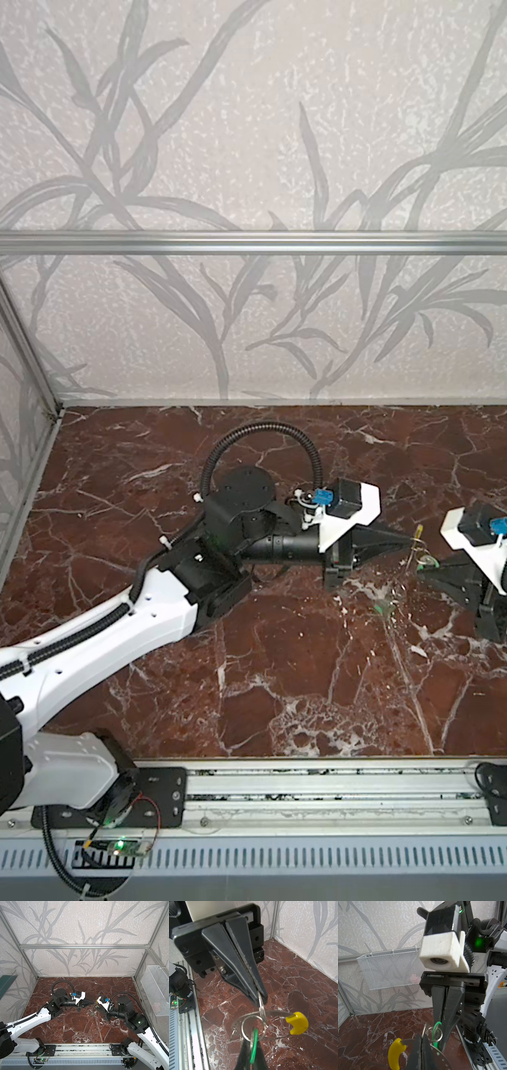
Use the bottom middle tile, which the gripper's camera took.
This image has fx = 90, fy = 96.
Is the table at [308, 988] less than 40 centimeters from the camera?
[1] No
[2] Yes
[1] No
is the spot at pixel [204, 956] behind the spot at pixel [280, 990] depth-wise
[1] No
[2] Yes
[1] No
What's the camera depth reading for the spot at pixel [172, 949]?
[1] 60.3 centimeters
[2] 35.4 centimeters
[1] 60.3 centimeters
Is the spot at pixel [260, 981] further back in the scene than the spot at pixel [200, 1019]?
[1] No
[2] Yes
[1] No
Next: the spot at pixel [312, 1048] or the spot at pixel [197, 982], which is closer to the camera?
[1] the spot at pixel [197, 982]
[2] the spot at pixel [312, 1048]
[2] the spot at pixel [312, 1048]
